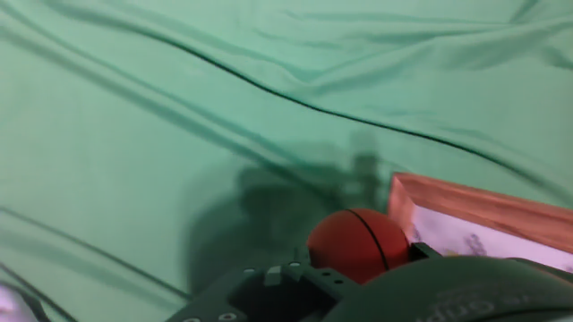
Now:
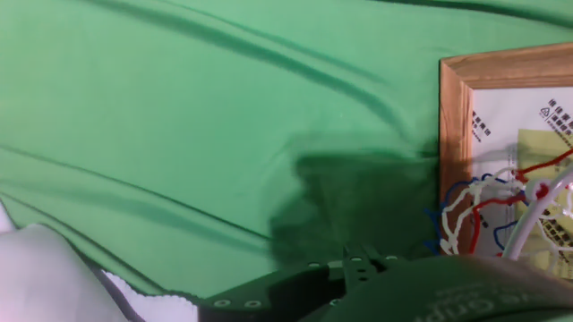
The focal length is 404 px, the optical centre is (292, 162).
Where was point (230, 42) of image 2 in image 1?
[218, 129]
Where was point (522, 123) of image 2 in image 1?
[448, 244]
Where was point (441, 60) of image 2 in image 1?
[394, 173]
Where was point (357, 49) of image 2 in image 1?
[326, 153]
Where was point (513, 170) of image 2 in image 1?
hidden
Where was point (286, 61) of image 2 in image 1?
[264, 153]
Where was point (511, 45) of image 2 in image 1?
[451, 169]
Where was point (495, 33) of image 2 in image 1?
[439, 157]
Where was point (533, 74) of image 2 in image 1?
[462, 209]
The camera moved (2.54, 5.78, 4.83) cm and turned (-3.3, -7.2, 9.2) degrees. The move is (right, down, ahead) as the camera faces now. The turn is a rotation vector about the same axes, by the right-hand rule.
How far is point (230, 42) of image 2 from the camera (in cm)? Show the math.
Same point in image 1: (218, 129)
Lens distortion: small
With the camera's turn undone = (218, 129) rotated by (3.3, 7.2, -9.2) degrees = (263, 114)
Shift in y = 114 - 42 = 72 px
Pixels from centre = 114 - 162 = -48 px
Depth = (focal length × move down - pixels from centre × move ahead) / shift = (404 × 5.78 - (-48) × 4.83) / 72 = (2335.12 - (-231.84)) / 72 = 2566.96 / 72 = 35.7 cm
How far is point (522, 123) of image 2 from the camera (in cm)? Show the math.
Same point in image 1: (448, 244)
Lens distortion: small
With the camera's turn undone = (448, 244) rotated by (3.3, 7.2, -9.2) degrees = (518, 193)
Shift in y = 193 - 123 = 70 px
Pixels from centre = 193 - 162 = 31 px
Depth = (focal length × move down - pixels from centre × move ahead) / shift = (404 × 5.78 - 31 × 4.83) / 70 = (2335.12 - 149.73) / 70 = 2185.39 / 70 = 31.2 cm
